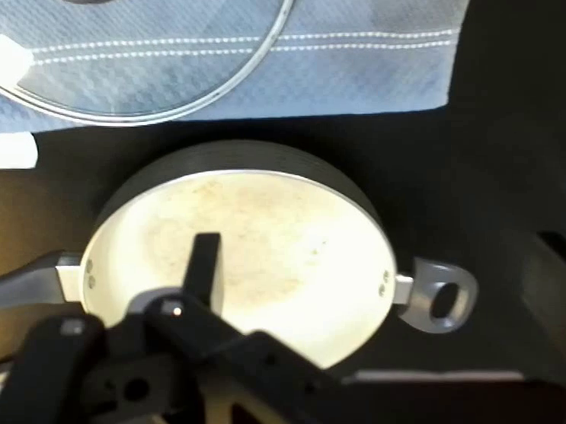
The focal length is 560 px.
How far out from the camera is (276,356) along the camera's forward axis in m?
0.092

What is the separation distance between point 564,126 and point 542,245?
1.222 feet

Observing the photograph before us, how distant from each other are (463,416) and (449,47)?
14.89 inches

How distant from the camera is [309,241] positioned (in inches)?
21.15

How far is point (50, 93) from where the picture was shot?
1.359 feet

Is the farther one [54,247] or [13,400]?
[54,247]

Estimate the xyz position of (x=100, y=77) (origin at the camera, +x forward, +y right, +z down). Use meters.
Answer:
(0.409, -0.135, -0.100)

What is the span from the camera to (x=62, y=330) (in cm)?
10.4

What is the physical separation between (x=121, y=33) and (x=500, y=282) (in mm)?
448

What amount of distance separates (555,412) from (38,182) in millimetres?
457

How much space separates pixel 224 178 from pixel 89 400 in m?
0.384

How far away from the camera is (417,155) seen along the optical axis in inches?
19.03

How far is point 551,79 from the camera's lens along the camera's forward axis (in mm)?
448

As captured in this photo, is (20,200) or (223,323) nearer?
(223,323)

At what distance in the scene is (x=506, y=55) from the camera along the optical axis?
43.1cm

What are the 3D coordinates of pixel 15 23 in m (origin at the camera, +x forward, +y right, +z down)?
(0.380, -0.185, -0.131)

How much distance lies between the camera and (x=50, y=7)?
1.233ft

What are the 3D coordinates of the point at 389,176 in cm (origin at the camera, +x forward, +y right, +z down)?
(49.7, 9.4, -3.1)

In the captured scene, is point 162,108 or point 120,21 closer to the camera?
point 120,21

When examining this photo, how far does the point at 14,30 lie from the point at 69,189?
5.56 inches

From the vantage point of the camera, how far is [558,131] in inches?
18.88

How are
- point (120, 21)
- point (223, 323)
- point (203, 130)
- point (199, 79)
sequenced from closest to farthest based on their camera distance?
point (223, 323) < point (120, 21) < point (199, 79) < point (203, 130)

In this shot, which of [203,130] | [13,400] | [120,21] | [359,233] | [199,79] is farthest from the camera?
[359,233]
